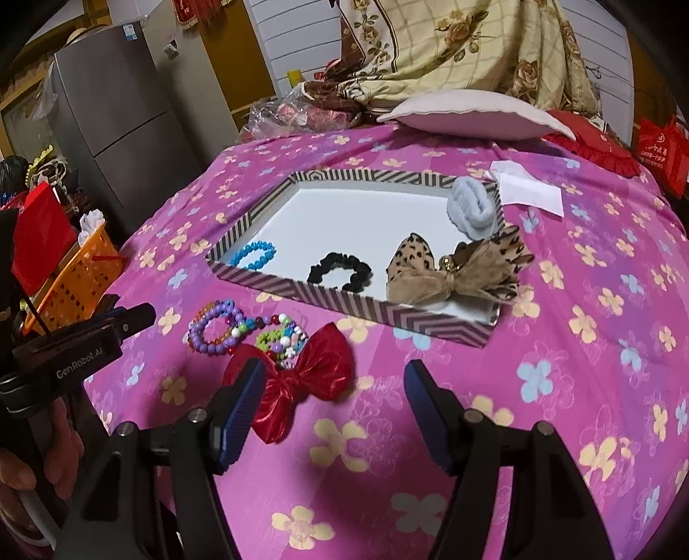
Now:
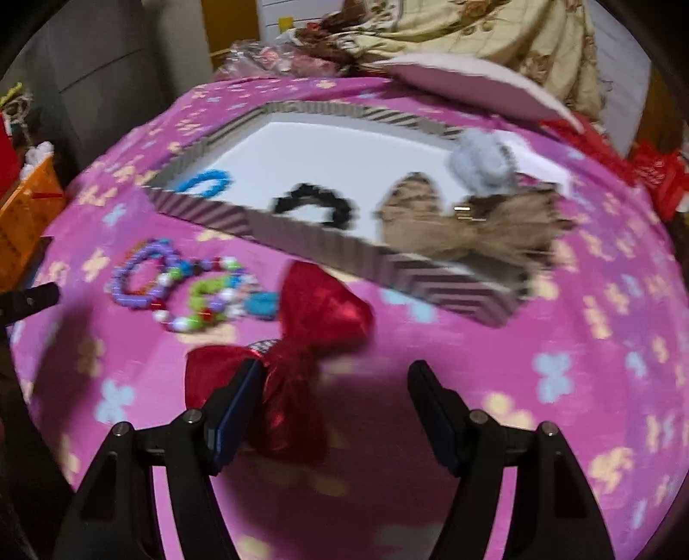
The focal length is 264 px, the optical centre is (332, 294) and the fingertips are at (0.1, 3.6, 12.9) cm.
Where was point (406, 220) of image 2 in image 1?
[404, 278]
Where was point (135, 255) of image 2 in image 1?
[207, 314]
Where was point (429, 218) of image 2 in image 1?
[420, 273]
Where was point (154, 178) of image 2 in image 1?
[210, 250]
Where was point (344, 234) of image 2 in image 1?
[358, 296]
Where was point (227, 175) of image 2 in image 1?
[270, 246]
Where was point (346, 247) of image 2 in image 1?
[362, 303]
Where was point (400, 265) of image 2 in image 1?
[400, 312]
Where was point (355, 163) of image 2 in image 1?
[371, 226]
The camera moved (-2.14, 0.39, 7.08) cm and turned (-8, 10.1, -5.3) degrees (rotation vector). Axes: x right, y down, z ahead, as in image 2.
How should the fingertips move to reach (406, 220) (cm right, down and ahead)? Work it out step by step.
Match in image 1: (404, 278)
Lens distortion: small
Corrected for the turn = (404, 278) rotated by (8, -10.1, 5.3) degrees = (359, 246)
Parallax in x = 359 - 406 = -47 px
Pixels from centre = 359 - 332 = 27 px
Depth = (focal length × move right - pixels from centre × move ahead) / parallax = (264 × (-2.14) - 27 × 7.08) / (-47) = (-564.96 - 191.16) / (-47) = -756.12 / (-47) = 16.1 cm
Right of the camera ≈ 4.8 cm
Down from the camera ≈ -4.8 cm
Offset = (right, down, depth) - fingertips = (4.8, -4.8, 16.1) - (0.1, 3.6, 12.9) = (4.7, -8.4, 3.2) cm
Between the fingers? no
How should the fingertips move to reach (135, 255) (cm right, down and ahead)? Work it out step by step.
Match in image 1: (207, 314)
Lens distortion: too large to triangulate
Estimated depth ≈ 18.6 cm
Right of the camera ≈ -17.6 cm
Down from the camera ≈ -3.5 cm
Offset = (right, down, depth) - fingertips = (-17.6, -3.5, 18.6) - (0.1, 3.6, 12.9) = (-17.7, -7.1, 5.7) cm
Between the fingers? no
